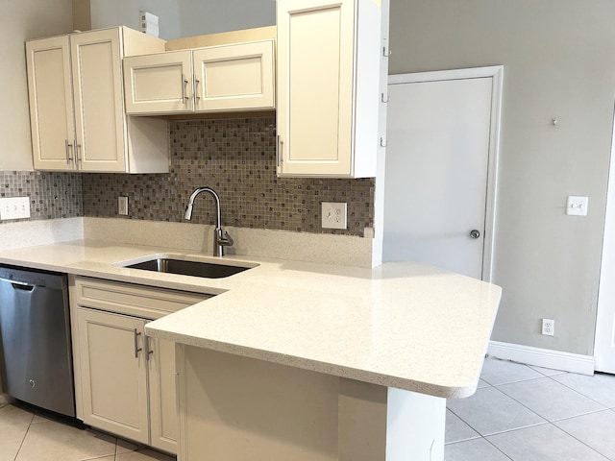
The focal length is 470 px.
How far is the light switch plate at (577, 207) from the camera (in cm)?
300.0
